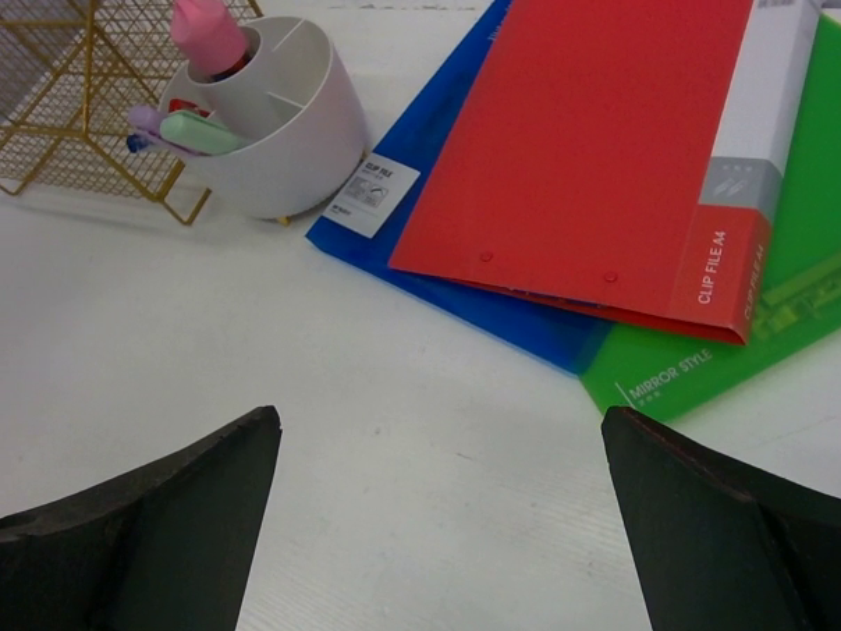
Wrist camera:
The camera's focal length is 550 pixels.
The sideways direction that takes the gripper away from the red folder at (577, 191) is left.
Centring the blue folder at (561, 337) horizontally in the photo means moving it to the left.
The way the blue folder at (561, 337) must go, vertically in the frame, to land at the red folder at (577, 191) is up.
